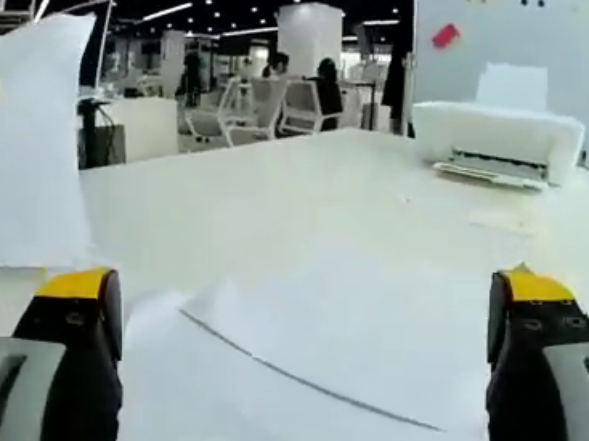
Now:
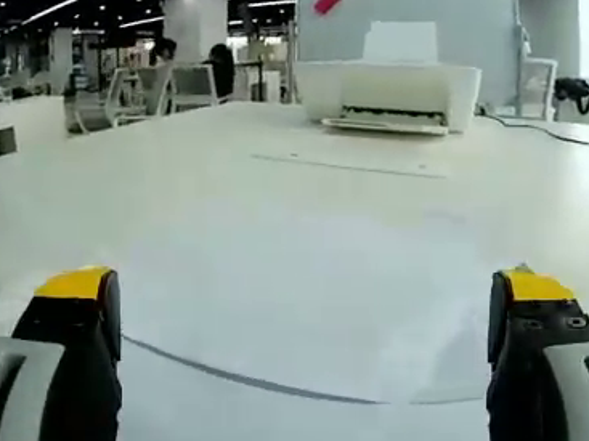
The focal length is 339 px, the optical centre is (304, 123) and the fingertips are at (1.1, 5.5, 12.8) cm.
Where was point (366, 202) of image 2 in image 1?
[464, 258]
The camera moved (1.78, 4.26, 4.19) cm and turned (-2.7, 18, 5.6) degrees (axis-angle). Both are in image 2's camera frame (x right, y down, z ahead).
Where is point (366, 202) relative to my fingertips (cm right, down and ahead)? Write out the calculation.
Match in image 1: (464, 258)
Lens distortion: too large to triangulate
Depth by eye ≈ 34.9 cm
Right of the camera ≈ 6.6 cm
Down from the camera ≈ 8.5 cm
Offset = (right, down, depth) − fingertips = (6.6, 8.5, 34.9) − (1.1, 5.5, 12.8) = (5.5, 3.0, 22.1) cm
Between the fingers? no
